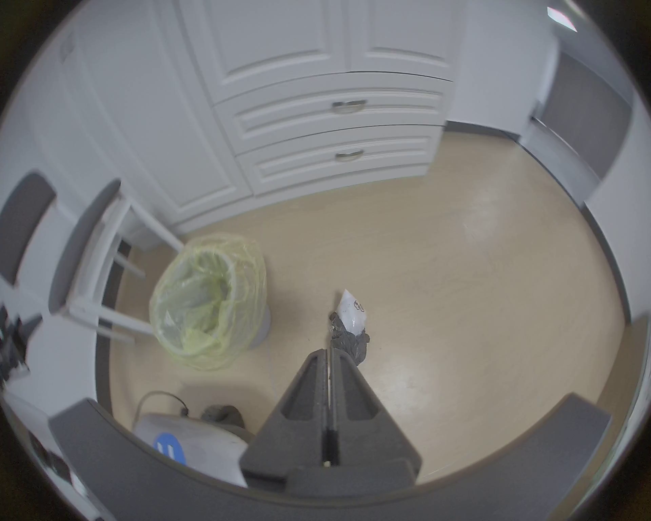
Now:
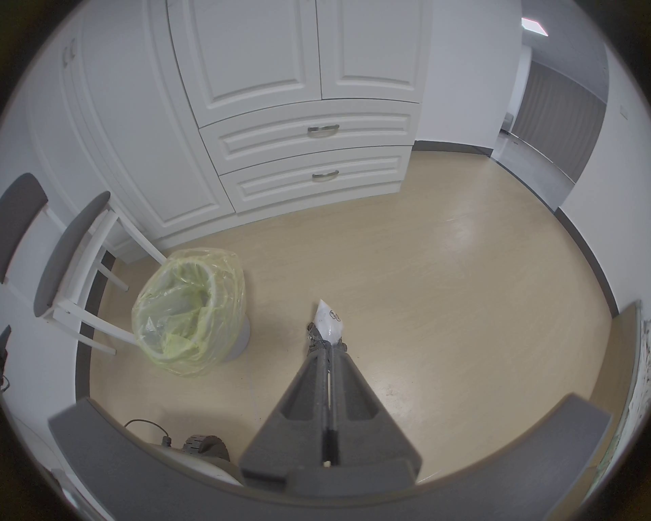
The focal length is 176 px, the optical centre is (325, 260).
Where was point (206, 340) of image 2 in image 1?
[227, 335]
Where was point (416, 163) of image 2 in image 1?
[445, 145]
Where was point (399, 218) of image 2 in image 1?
[426, 203]
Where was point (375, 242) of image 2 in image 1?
[401, 227]
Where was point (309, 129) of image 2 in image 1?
[333, 104]
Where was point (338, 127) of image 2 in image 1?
[364, 103]
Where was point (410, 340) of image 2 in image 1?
[433, 333]
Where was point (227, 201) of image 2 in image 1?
[244, 183]
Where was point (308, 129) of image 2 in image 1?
[331, 104]
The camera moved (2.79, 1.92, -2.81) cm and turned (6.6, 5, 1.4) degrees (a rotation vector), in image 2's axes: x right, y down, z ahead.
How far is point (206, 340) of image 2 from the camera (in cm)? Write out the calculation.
Same point in image 1: (227, 335)
Lens distortion: too large to triangulate
Depth by eye ≈ 25.9 cm
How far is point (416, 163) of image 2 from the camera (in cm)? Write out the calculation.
Same point in image 1: (445, 145)
Lens distortion: too large to triangulate
Depth by eye ≈ 108.1 cm
